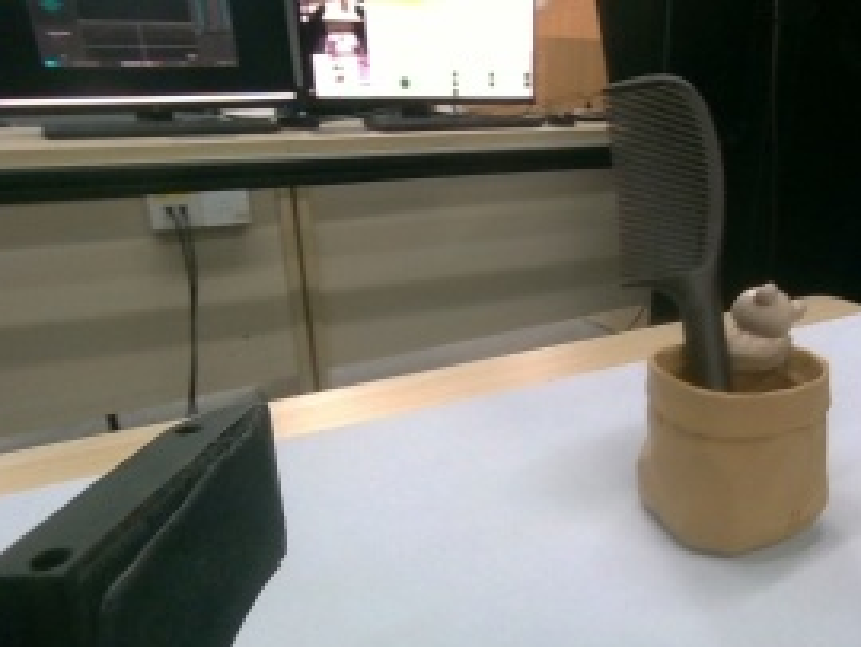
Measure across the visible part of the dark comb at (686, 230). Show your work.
Physical size: about 4.8 cm
Edges: (619, 237), (723, 227)
Apparent size = sqrt((723 - 619)^2 + (237 - 227)^2) = 104 px
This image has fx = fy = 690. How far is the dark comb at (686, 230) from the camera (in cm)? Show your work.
Distance from the camera = focal length * physical size / apparent size = 690 * 4.8 / 104 = 31.8 cm
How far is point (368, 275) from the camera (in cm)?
152.4
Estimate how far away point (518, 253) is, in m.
1.670
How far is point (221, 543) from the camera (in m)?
0.077
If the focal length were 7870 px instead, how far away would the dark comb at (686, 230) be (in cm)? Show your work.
Distance from the camera = focal length * physical size / apparent size = 7870 * 4.8 / 104 = 363.2 cm
